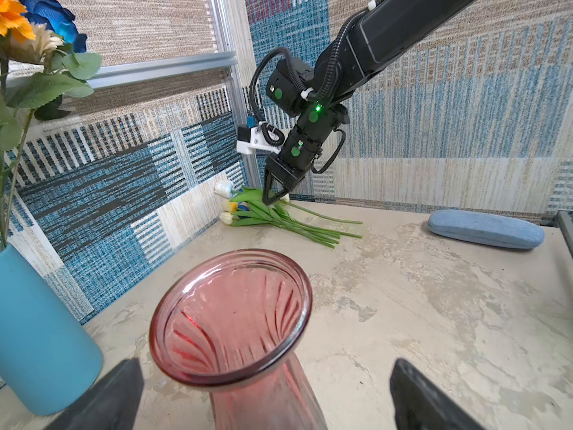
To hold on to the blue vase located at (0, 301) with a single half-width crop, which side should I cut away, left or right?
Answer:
Right.
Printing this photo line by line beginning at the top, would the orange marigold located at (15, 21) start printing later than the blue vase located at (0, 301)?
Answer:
No.
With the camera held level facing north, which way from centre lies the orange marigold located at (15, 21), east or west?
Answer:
West.
